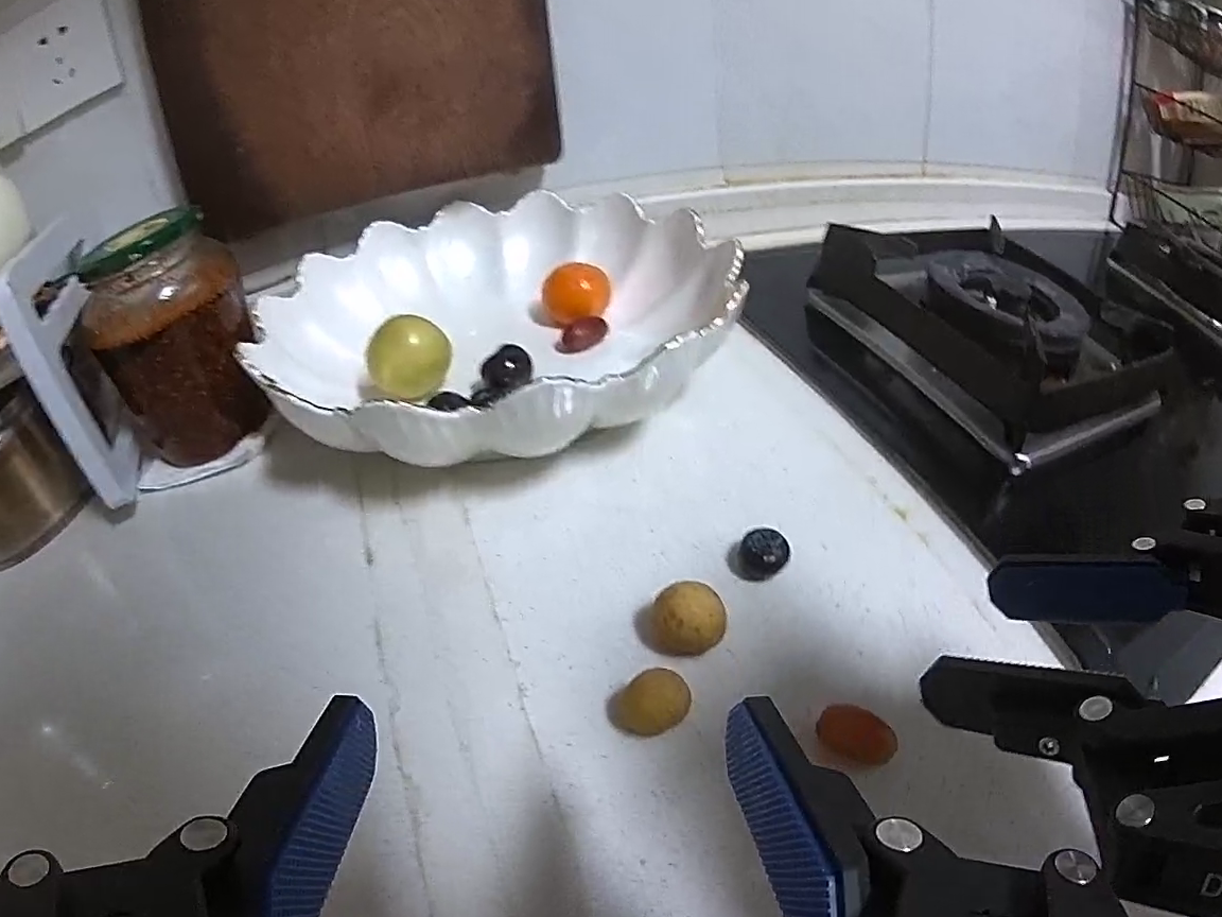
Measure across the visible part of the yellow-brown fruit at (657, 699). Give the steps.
Actual span ≈ 2.7 cm
Edge pixels: (619, 730), (683, 679)
Span in the image = √((683 − 619)² + (730 − 679)²) = 82 px
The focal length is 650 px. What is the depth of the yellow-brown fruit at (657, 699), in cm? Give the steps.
Depth = focal length × actual span ÷ span in the image = 650 × 2.7 ÷ 82 = 21.4 cm
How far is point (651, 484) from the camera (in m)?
0.30
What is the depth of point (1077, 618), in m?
0.13
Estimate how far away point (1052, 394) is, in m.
0.24
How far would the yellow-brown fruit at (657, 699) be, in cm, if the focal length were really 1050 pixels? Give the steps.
Depth = focal length × actual span ÷ span in the image = 1050 × 2.7 ÷ 82 = 34.6 cm
